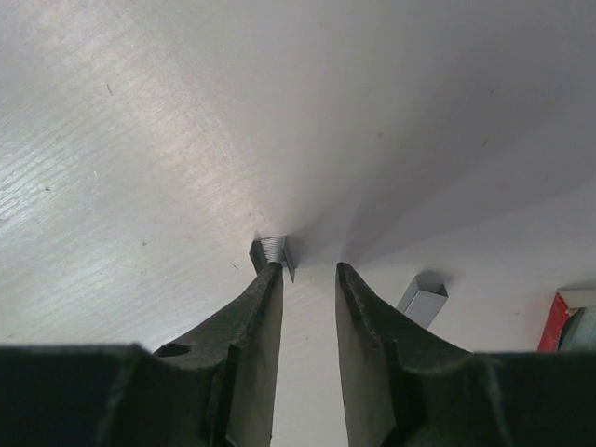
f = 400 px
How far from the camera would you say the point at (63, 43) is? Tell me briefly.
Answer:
Estimated at 11.5 centimetres.
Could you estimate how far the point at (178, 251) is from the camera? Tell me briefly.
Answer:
Maybe 15.5 centimetres.
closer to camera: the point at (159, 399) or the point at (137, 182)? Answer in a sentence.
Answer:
The point at (159, 399) is closer.
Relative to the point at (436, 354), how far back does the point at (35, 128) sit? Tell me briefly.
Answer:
6.2 centimetres, approximately.
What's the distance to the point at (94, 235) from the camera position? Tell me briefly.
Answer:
15.3 centimetres.
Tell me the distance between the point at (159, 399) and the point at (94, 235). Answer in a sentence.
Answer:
I'd say 13.0 centimetres.
